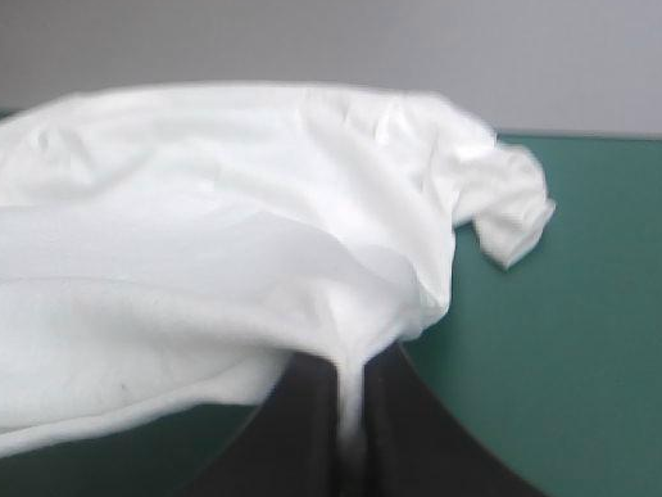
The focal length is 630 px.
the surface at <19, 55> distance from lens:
58 centimetres
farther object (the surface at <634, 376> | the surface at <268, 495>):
the surface at <634, 376>
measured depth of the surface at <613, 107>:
44 centimetres
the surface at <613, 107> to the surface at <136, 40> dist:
40 centimetres
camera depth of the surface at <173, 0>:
58 centimetres
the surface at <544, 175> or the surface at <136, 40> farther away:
the surface at <136, 40>
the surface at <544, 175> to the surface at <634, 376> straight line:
14 centimetres
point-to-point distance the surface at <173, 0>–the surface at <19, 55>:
15 centimetres
